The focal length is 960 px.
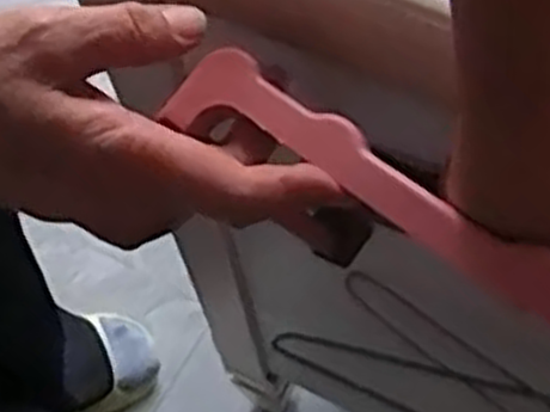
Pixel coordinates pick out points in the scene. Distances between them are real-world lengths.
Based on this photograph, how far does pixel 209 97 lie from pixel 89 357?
752 mm

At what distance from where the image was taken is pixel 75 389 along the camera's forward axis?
1025mm

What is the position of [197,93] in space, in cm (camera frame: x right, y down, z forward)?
(-2.9, -4.2, 35.7)

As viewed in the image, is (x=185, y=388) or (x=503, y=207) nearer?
(x=503, y=207)

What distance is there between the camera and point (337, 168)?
1.079 ft

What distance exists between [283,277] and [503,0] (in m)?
0.56

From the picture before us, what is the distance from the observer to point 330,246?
52.5cm

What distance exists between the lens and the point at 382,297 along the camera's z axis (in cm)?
59.9

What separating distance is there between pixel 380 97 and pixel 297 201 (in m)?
0.07

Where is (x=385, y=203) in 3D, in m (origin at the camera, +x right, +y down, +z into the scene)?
(0.037, -0.001, 0.323)

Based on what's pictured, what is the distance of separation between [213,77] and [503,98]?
11.1 centimetres

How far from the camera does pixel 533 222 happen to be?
0.32m

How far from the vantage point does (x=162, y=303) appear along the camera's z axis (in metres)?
1.16

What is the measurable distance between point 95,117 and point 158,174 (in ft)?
0.09

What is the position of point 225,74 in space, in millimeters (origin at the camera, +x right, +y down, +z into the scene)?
(-18, -49, 352)

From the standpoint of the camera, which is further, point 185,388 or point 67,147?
point 185,388

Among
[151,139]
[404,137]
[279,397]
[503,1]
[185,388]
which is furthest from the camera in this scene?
[185,388]

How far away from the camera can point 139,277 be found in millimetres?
1212

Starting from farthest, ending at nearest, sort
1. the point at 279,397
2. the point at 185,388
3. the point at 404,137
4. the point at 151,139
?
the point at 185,388 → the point at 279,397 → the point at 404,137 → the point at 151,139

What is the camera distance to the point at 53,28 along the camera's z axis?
30.2 centimetres

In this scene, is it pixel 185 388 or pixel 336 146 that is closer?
pixel 336 146

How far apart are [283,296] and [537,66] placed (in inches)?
22.29

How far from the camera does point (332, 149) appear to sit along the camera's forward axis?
0.33 meters
